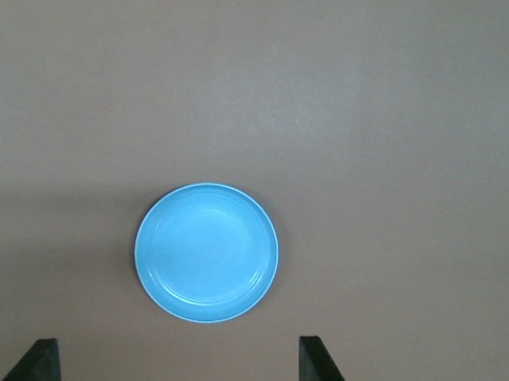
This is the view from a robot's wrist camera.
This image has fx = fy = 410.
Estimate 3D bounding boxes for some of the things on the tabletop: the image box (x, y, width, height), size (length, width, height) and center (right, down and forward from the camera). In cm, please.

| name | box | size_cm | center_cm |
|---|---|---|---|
| blue plate | [134, 183, 144, 140] | [19.3, 19.1, 1.8] | [-6.6, 8.8, 56.7] |

